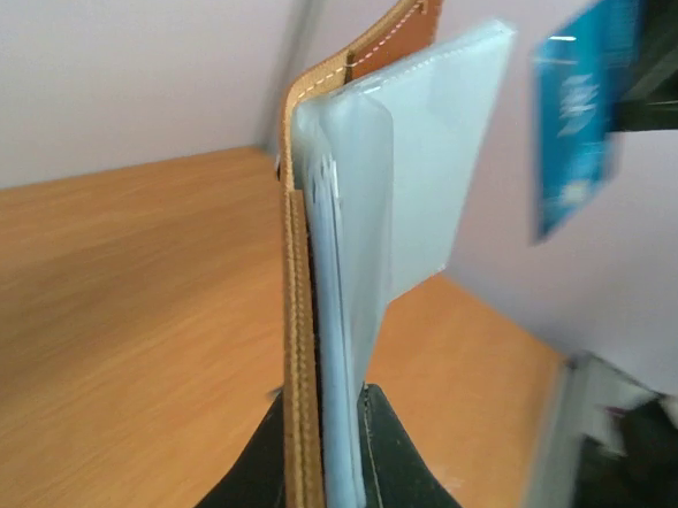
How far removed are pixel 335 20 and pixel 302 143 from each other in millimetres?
822

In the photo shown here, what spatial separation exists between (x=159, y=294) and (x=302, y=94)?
0.478 metres

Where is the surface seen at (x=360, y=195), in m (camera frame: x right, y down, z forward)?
(0.005, -0.013, 0.102)

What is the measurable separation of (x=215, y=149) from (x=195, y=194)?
17.7 cm

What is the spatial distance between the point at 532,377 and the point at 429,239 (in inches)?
23.29

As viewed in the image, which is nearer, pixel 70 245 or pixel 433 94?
pixel 433 94

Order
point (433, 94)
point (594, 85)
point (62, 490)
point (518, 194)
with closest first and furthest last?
point (433, 94)
point (594, 85)
point (62, 490)
point (518, 194)

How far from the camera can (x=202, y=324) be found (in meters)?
0.505

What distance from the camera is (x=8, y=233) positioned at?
506 mm

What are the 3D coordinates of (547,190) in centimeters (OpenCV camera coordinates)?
(7.8, -2.4, 17.1)

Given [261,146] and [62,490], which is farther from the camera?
[261,146]

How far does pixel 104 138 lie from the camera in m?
0.640

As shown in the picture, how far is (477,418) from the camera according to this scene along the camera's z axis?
546 millimetres

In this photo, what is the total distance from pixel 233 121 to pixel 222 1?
222 mm

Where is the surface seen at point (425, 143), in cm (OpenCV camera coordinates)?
(2.2, -2.8, 11.3)

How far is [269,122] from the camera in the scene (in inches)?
36.78

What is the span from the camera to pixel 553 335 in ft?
2.532

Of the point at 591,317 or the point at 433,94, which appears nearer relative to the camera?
the point at 433,94

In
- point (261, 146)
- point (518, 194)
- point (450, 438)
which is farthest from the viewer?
point (261, 146)

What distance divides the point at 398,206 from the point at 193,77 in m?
0.694

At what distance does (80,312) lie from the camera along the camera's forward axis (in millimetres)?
458

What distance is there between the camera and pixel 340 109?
0.285 ft

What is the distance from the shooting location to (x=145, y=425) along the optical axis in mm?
392
